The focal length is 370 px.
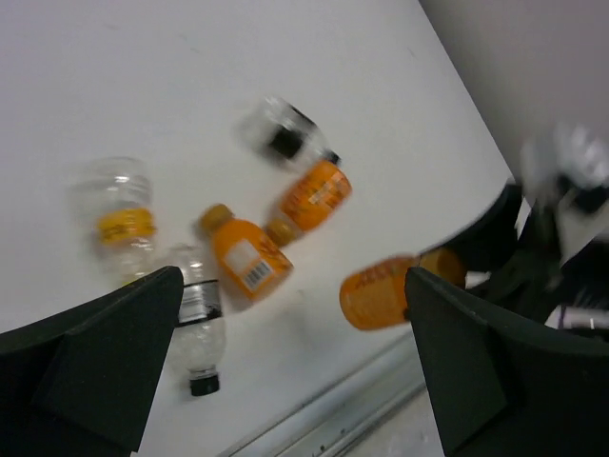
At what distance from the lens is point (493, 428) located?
0.263ft

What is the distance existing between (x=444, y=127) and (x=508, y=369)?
0.701 meters

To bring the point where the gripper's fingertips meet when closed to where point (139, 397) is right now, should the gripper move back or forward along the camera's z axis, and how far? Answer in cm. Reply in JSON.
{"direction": "back", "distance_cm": 3.5}

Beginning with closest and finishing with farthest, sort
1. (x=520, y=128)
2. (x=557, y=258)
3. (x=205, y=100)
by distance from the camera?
(x=557, y=258) → (x=205, y=100) → (x=520, y=128)

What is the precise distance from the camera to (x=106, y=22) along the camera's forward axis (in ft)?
1.582

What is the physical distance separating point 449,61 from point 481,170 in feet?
0.828

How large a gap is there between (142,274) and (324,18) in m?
0.542

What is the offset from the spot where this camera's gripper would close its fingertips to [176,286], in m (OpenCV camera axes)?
(-0.046, 0.004, -0.002)

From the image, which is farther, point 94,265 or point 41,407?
point 94,265

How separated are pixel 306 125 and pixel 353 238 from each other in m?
0.171

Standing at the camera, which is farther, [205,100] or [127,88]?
[205,100]

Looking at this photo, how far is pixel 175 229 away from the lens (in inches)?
17.32

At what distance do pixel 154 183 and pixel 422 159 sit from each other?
1.441 feet

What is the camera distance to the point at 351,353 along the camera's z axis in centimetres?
48.6

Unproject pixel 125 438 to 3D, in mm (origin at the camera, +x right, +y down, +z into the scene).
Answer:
(-52, 59, 105)

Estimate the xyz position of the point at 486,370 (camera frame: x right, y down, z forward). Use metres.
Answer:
(0.040, 0.031, 0.083)

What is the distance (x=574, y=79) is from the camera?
0.689 m

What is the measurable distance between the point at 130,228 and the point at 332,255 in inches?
10.22

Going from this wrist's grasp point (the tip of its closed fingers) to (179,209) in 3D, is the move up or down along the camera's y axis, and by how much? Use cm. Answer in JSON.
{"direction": "up", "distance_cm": 4.5}

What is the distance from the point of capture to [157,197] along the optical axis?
44.2 centimetres

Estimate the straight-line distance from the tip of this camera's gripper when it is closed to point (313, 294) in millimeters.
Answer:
345

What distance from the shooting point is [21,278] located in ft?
1.196

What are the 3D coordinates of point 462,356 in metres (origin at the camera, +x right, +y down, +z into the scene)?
(0.040, 0.032, 0.096)

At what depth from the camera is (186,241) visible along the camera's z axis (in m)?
0.441

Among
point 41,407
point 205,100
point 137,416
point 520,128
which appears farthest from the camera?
point 520,128

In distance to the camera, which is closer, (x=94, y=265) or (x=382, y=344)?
(x=94, y=265)

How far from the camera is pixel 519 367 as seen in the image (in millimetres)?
70
